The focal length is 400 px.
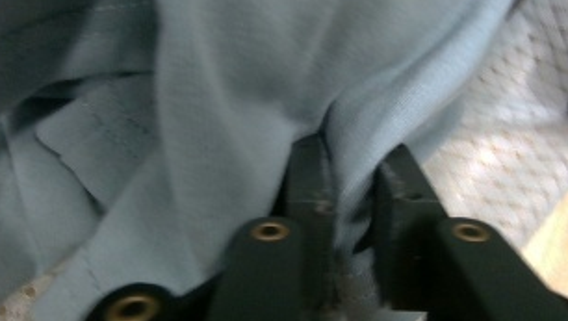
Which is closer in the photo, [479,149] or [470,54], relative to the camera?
[470,54]

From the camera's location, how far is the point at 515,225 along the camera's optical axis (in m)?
0.112

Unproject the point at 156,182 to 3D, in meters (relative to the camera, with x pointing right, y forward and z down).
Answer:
(-0.028, 0.093, 0.005)

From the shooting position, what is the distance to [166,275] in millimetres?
91

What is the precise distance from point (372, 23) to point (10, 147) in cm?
8.9

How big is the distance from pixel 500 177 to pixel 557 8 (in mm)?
59

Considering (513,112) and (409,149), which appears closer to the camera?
(409,149)

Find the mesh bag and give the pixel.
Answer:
(513, 151)

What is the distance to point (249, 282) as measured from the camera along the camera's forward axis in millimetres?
58

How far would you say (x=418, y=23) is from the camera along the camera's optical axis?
8.2 centimetres

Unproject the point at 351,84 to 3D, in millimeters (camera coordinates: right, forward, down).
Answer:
(15, 88, -17)

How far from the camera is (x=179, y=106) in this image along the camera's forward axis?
0.080 metres

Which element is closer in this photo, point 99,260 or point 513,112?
point 99,260

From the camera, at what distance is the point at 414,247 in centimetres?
7.2

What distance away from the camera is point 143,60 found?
100 mm

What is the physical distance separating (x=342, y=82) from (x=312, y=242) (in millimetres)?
36

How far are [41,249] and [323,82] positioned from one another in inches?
2.93

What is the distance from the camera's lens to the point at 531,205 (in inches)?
4.47
